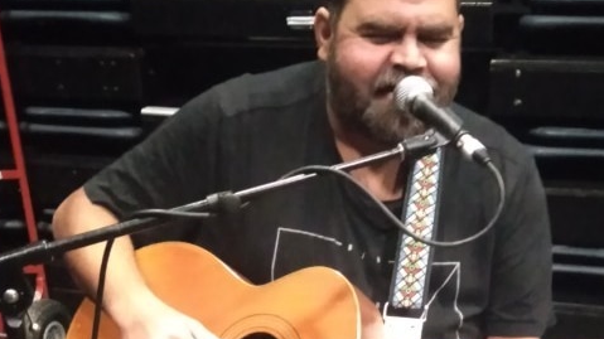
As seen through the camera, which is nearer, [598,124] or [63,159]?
[598,124]

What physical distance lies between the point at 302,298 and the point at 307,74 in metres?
0.44

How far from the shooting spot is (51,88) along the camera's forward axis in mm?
2506

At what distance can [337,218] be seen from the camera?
141 centimetres

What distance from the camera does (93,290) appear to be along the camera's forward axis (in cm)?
145

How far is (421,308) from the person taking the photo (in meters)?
1.36

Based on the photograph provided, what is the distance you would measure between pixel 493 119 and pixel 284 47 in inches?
23.5

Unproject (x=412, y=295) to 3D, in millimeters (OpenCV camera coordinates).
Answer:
(172, 196, 1362)

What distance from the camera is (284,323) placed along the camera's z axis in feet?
4.30

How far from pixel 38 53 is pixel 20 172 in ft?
1.11

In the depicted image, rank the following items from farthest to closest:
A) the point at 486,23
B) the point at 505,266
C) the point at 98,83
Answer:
1. the point at 98,83
2. the point at 486,23
3. the point at 505,266

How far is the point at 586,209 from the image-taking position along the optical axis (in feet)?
6.79

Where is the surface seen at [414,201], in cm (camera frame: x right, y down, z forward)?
(18, 5, 138)

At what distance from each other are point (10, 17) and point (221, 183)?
1283 mm

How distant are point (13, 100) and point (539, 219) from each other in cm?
168

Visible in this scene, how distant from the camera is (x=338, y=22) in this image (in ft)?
4.51

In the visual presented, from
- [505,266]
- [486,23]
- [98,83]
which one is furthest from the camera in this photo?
[98,83]

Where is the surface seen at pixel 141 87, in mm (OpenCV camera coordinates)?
(-431, -221, 2422)

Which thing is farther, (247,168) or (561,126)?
(561,126)

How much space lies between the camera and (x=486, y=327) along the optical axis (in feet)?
4.69

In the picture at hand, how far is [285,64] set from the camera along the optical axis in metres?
2.42

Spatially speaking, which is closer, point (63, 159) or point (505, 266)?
point (505, 266)

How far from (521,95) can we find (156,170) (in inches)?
37.0
